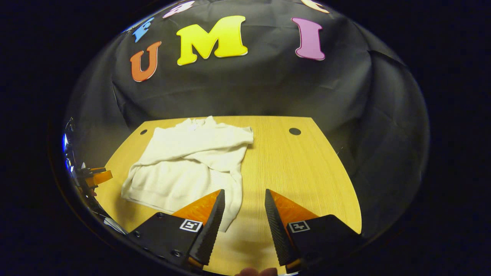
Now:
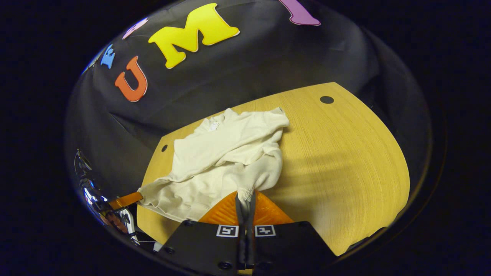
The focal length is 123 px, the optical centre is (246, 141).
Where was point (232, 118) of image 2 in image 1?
[210, 125]
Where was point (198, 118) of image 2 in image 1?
[182, 116]
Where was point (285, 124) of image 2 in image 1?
[249, 142]
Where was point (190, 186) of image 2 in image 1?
[154, 171]
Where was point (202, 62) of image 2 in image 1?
[206, 69]
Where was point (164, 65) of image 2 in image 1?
[176, 60]
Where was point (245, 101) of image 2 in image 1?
[227, 114]
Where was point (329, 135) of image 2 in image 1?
[283, 158]
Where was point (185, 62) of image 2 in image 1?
[193, 64]
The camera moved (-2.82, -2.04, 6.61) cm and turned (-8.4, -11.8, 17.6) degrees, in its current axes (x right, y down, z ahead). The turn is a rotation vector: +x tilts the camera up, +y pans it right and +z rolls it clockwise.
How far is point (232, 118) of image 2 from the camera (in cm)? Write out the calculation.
Same point in image 1: (210, 125)
Lens distortion: small
Corrected for the turn = (210, 125) rotated by (8.4, 11.8, -17.6) degrees = (230, 115)
Disparity in y = 115 - 118 = -3 px, too small to triangulate
Estimated depth ~ 48.8 cm
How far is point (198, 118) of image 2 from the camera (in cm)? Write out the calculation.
Same point in image 1: (182, 116)
Lens distortion: too large to triangulate
Estimated depth ~ 65.5 cm
